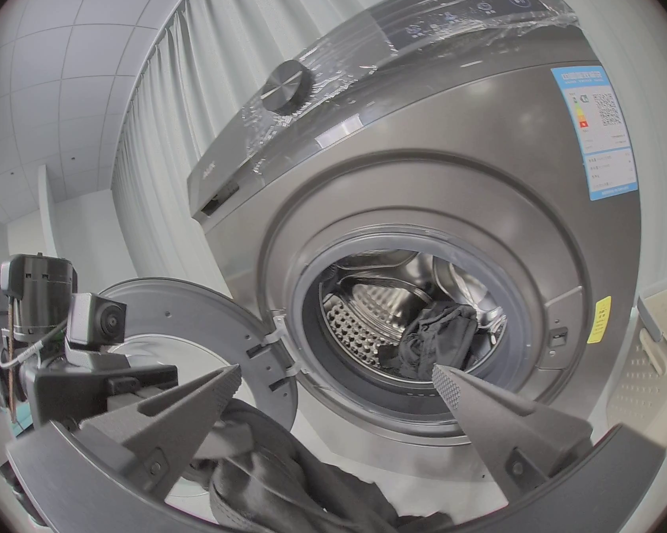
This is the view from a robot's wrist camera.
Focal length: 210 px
Question: Tell me the distance between the camera and point (382,257). [millimetres]
Answer: roughly 533mm

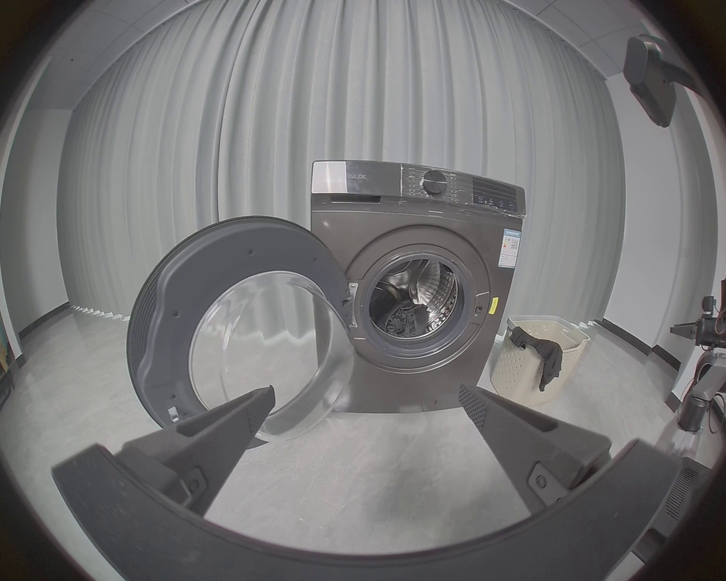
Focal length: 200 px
Question: Tell me the distance between the camera and point (185,352). [millimetres]
Answer: roughly 198mm

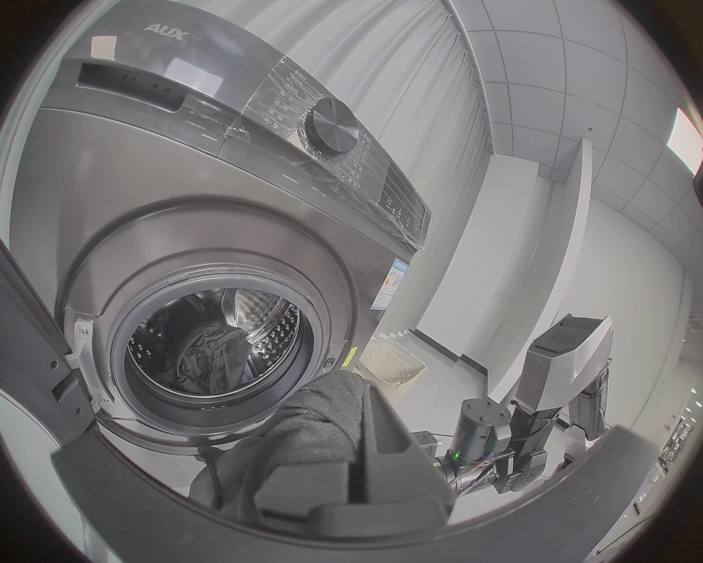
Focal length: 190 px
Question: Tell me the distance between the camera and point (375,165). [millimetres]
Answer: roughly 229mm

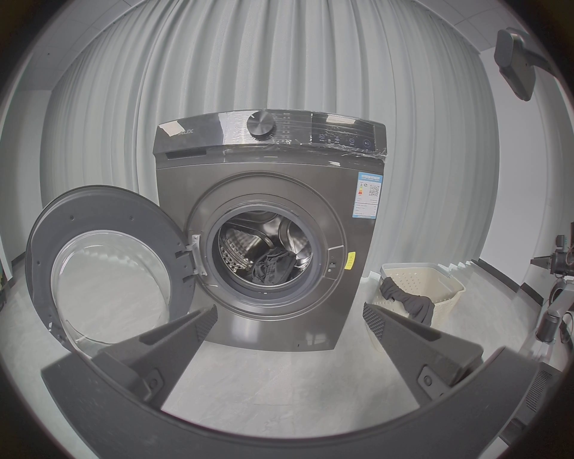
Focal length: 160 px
Question: Tell me the distance between the camera and point (325,353). [millimetres]
Answer: roughly 561mm

